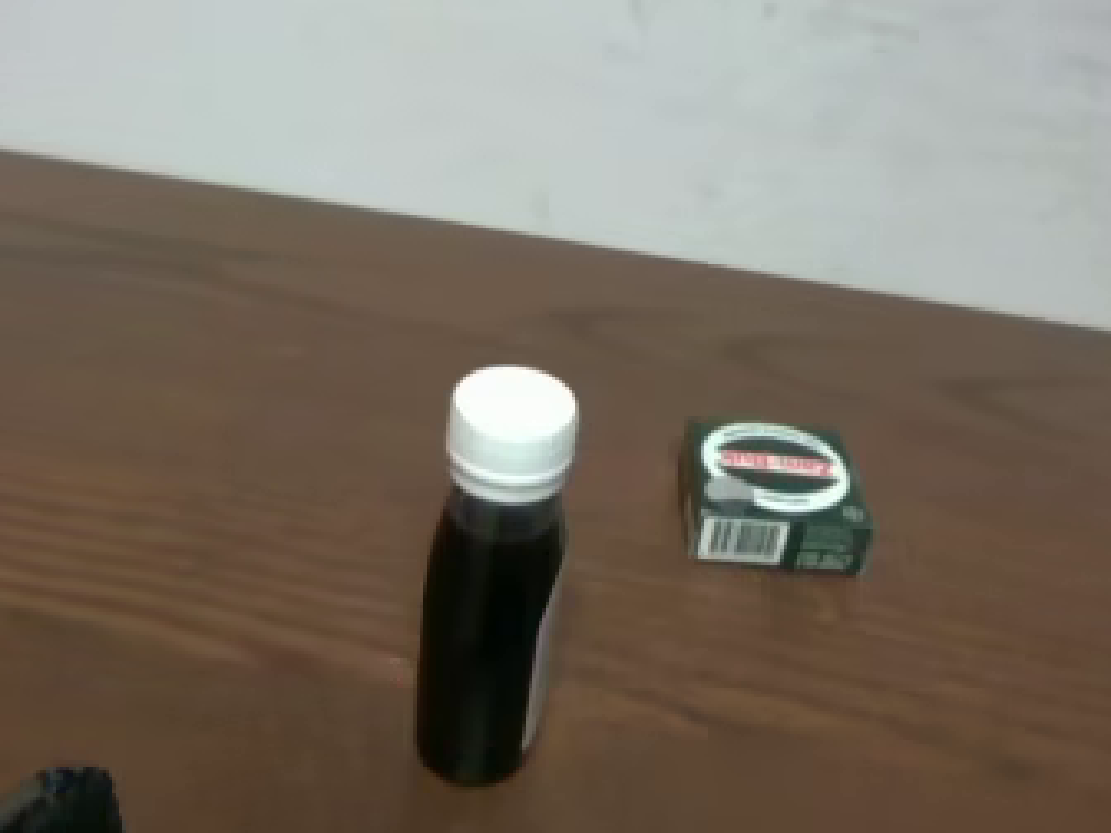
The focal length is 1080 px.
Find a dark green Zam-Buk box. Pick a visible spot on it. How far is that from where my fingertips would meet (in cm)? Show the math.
Where the fingertips would meet: pixel (600, 818), depth ≈ 9.5 cm
Dark green Zam-Buk box: pixel (775, 504), depth ≈ 38.2 cm
Ahead = object depth - fingertip depth = 38.2 - 9.5 = 28.7 cm
Right of the fingertips ≈ 5.9 cm
Down from the fingertips ≈ -1.1 cm
Total distance = sqrt(ahead^2 + right^2 + down^2) = sqrt(28.7^2 + 5.9^2 + (-1.1)^2) = 29.3 cm
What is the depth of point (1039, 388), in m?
0.548
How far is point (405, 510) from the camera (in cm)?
39.1
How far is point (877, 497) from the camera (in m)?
0.442
